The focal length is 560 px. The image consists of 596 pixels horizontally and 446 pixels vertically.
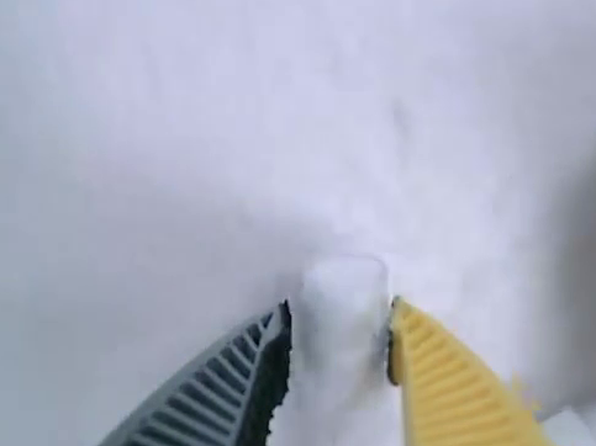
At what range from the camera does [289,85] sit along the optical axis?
13.0 centimetres

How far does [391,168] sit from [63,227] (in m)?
0.084

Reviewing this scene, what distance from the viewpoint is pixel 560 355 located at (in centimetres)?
14.7

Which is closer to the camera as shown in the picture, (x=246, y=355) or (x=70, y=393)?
(x=246, y=355)

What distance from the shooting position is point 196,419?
0.310 ft

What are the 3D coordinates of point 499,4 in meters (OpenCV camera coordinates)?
(0.044, -0.048, 0.121)

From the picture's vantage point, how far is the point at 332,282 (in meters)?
0.128

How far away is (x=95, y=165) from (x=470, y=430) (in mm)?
104

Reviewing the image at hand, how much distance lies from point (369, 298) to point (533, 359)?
0.054 meters

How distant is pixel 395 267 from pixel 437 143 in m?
0.033

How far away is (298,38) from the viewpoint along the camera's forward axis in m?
0.127

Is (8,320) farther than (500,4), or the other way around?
(8,320)

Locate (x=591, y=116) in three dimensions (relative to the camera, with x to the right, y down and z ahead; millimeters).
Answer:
(68, -25, 128)

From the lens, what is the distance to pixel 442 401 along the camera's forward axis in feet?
0.324

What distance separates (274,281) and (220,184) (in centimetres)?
2.9

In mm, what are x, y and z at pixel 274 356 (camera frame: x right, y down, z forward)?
(-5, 28, 117)

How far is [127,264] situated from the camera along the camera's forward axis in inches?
5.83

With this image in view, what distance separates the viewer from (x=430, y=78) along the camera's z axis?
0.127 meters

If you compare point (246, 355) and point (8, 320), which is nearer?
point (246, 355)

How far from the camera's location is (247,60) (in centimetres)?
12.9

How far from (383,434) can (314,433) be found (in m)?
0.019
